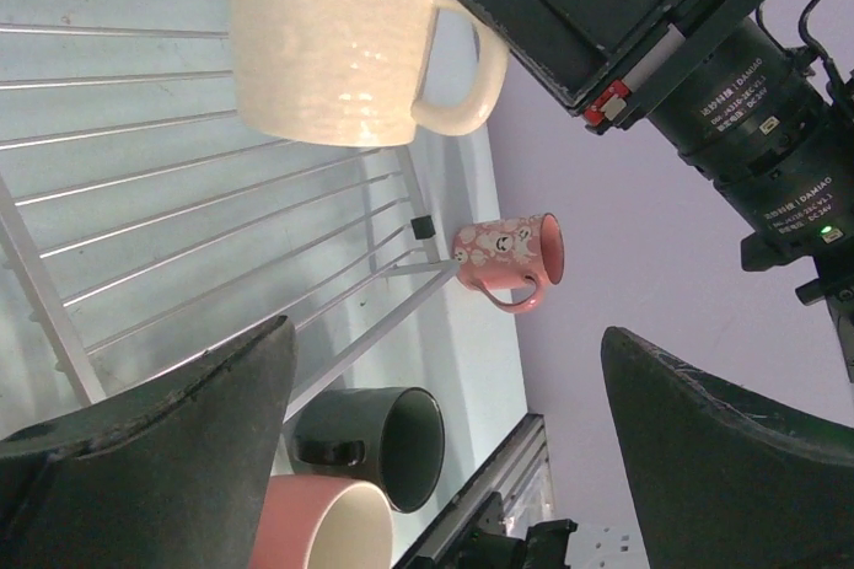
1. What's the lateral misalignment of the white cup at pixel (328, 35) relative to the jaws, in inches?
About 1.9 inches to the left, I think.
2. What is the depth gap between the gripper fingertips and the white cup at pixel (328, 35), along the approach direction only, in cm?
13.4 centimetres or so.
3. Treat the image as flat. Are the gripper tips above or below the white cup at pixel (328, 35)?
In the image, the gripper tips are below the white cup at pixel (328, 35).
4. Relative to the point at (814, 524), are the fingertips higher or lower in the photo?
In the photo, the fingertips appear higher than the point at (814, 524).
